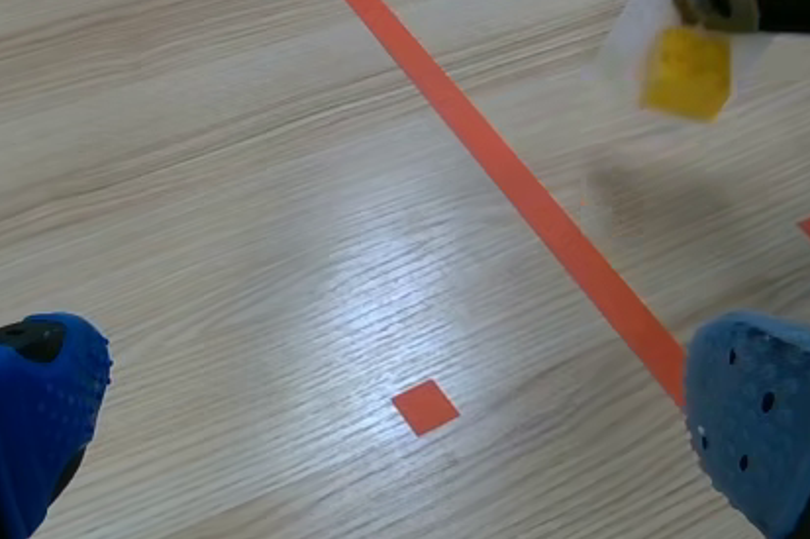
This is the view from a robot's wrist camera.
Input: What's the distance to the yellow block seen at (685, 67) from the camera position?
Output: ~330 millimeters
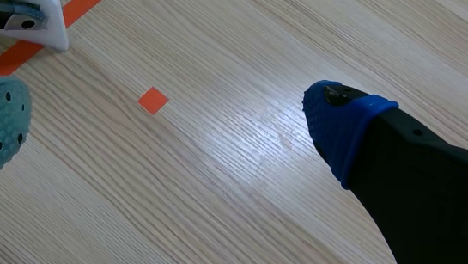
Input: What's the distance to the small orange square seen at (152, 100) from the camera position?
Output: ~305 millimeters
